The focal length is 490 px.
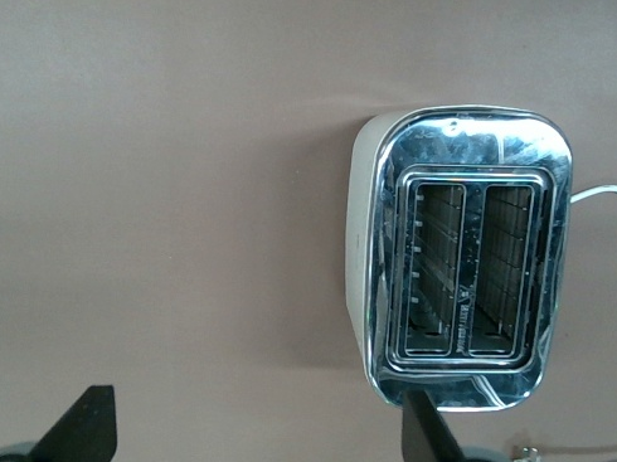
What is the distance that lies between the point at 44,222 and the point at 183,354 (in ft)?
0.724

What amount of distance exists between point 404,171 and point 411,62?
0.209 metres

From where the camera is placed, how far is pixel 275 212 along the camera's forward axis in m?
0.547

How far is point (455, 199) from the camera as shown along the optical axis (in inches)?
15.00

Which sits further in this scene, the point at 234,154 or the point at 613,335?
the point at 613,335

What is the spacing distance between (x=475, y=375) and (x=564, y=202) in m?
0.153

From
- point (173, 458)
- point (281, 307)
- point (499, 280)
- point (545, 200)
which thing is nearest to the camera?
point (545, 200)

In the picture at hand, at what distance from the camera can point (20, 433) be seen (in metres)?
0.600

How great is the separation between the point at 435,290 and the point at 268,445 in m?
0.325

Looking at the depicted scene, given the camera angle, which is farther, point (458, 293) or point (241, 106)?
point (241, 106)

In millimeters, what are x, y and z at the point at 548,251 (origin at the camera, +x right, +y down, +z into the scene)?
(185, 15, 380)

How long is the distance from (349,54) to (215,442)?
0.489 meters

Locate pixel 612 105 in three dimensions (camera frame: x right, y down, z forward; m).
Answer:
(0.331, -0.137, 0.532)

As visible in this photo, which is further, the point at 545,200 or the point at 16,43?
the point at 16,43

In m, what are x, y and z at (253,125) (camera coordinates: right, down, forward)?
(-0.059, -0.115, 0.525)

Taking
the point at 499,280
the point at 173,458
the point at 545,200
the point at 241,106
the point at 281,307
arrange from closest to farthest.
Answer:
the point at 545,200
the point at 499,280
the point at 241,106
the point at 281,307
the point at 173,458

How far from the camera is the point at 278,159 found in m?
0.534

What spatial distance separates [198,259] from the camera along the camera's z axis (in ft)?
1.826

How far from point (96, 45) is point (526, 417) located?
0.664 metres

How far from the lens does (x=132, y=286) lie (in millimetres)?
561

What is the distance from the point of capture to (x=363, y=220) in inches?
15.86

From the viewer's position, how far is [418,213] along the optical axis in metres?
0.473

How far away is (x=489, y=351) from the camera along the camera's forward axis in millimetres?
397
